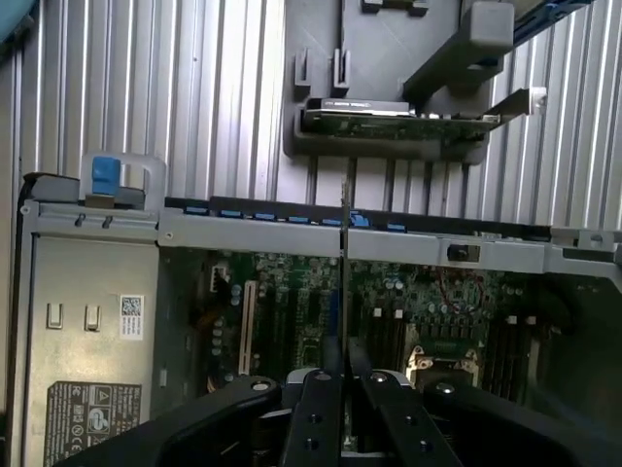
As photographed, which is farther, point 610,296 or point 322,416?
point 610,296

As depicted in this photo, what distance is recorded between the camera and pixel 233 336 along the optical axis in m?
0.36

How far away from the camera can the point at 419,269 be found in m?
0.37

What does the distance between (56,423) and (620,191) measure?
53.9 centimetres

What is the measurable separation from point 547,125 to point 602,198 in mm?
100

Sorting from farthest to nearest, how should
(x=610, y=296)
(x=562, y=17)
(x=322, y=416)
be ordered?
1. (x=610, y=296)
2. (x=562, y=17)
3. (x=322, y=416)

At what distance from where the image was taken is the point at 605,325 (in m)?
0.31

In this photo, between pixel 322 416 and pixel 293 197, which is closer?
pixel 322 416

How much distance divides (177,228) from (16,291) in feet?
0.30

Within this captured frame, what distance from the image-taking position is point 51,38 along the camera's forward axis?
1.148 ft

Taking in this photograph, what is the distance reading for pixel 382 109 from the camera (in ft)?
1.00

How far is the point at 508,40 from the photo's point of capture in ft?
0.80

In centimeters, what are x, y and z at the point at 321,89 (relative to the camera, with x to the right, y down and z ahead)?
(1.1, -14.3, 36.9)

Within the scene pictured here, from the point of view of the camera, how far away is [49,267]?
0.20 meters

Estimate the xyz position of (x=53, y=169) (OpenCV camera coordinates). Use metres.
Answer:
(-0.240, -0.064, 0.355)

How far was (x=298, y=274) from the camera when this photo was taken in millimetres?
367

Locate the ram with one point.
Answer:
(346, 252)

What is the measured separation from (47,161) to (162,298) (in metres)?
0.23
